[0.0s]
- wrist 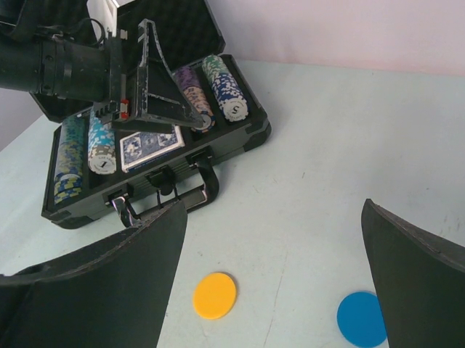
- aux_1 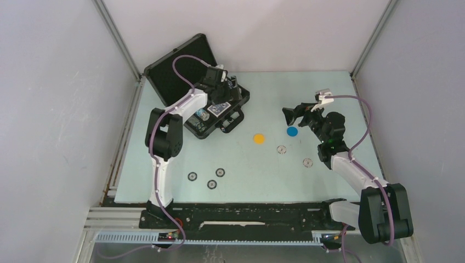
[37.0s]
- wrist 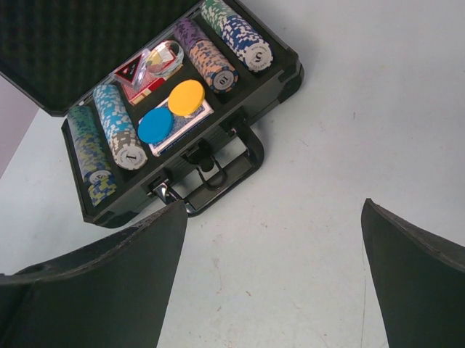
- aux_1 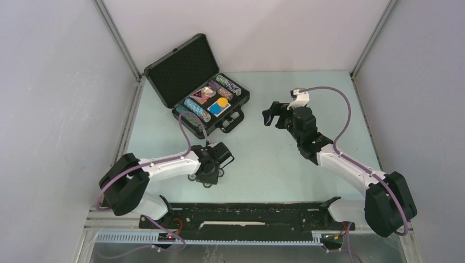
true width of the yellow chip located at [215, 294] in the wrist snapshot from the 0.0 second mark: 5.1 cm
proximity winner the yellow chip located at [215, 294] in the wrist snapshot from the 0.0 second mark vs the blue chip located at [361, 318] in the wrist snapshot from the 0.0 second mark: The blue chip
